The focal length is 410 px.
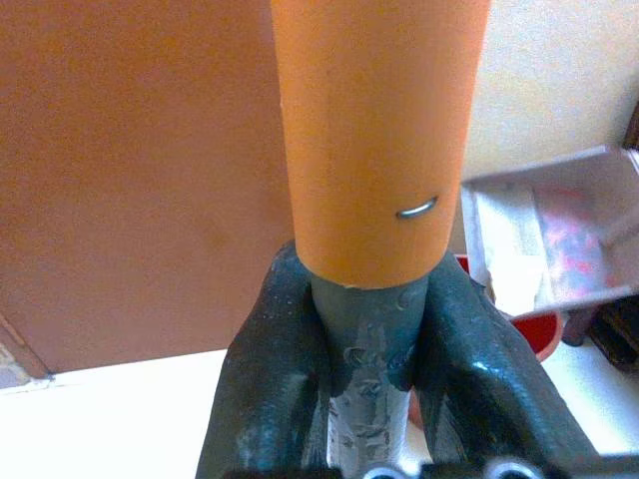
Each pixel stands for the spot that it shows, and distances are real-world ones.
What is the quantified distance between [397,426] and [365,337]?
39 millimetres

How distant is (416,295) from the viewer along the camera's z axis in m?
0.065

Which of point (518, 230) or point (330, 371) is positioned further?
point (518, 230)

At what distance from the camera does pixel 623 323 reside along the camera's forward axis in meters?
0.871

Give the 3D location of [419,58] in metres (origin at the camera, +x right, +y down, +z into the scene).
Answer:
(0.014, -0.026, 0.058)

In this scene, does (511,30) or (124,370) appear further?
(124,370)

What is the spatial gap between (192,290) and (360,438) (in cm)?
89.1

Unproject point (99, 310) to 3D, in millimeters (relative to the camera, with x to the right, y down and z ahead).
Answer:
(-513, 166, 931)

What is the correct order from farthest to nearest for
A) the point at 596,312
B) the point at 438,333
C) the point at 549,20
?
1. the point at 596,312
2. the point at 549,20
3. the point at 438,333

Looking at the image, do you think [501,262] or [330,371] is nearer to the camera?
[330,371]

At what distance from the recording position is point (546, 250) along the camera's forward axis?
0.697 m

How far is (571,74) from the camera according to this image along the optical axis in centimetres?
70.7

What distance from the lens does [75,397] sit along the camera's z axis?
91.9cm

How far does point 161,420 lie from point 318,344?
0.925m

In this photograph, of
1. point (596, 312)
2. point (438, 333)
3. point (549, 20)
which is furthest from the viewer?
point (596, 312)

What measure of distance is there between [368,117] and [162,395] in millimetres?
975

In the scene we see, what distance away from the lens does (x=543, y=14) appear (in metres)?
0.633

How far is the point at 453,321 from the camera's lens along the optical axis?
63 mm

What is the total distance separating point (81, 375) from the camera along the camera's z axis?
959 millimetres

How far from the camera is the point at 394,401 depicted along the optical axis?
82mm

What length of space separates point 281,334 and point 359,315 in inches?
0.52

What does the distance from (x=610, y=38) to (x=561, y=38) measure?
8.9 centimetres

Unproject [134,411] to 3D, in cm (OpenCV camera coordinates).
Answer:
(-40.9, 37.5, 87.8)
